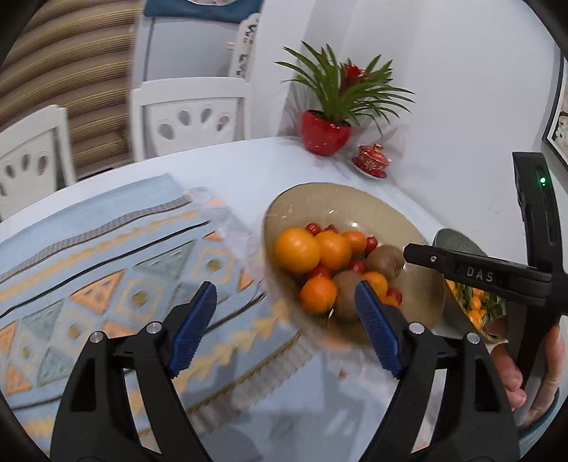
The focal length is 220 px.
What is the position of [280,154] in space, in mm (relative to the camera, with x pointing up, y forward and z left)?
(194, 562, 7)

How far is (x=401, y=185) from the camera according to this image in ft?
1.998

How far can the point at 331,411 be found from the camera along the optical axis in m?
0.156

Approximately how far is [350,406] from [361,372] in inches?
1.66

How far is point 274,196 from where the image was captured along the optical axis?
0.412m

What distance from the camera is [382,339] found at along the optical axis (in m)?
0.074

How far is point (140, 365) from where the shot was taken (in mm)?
50

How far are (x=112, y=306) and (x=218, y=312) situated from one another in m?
0.124

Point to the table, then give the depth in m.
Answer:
(320, 156), 0.621 m

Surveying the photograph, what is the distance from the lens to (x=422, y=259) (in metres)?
0.164

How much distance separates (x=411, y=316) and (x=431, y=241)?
30.3 cm

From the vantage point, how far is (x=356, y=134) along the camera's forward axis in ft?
2.159

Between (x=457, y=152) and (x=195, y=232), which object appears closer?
(x=195, y=232)

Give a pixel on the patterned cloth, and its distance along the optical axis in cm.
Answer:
[107,256], 20.7 cm

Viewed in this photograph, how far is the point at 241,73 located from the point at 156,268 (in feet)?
2.468

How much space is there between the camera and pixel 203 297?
3.78 inches

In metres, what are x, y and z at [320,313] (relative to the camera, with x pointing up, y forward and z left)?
(-0.093, 0.225, -0.040)

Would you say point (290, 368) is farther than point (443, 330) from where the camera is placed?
No

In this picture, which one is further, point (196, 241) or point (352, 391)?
point (196, 241)
